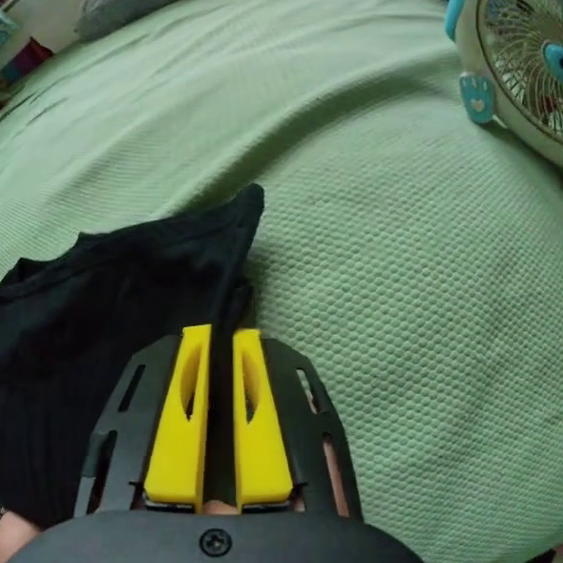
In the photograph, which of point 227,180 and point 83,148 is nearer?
point 227,180

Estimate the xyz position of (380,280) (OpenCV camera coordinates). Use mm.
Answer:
(74, -3, 195)

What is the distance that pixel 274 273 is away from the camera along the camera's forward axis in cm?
20.6

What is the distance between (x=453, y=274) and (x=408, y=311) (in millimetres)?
52

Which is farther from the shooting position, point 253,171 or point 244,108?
point 244,108

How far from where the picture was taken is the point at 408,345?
17.9 centimetres

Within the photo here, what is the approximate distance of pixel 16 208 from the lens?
30.1 centimetres

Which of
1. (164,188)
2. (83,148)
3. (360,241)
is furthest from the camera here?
(83,148)

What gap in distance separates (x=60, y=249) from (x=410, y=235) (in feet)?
1.229

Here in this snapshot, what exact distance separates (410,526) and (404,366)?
127mm

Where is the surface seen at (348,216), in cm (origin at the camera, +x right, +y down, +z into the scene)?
(5.5, -5.3, 21.4)

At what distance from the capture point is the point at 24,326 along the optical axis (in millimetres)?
197

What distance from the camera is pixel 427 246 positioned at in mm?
200

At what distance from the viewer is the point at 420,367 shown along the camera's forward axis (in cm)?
17.5

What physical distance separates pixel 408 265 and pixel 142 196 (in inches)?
10.52

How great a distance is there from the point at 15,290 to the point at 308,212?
363 millimetres

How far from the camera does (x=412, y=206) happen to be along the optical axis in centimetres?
21.2

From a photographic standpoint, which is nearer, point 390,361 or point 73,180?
point 390,361

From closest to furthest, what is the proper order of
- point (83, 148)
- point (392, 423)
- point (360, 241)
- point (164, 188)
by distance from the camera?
point (392, 423)
point (360, 241)
point (164, 188)
point (83, 148)

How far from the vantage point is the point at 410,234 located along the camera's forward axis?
0.205 meters

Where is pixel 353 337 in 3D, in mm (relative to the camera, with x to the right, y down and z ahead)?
(52, 38, 185)

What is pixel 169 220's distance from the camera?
0.213m

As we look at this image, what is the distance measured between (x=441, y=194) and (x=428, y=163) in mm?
35
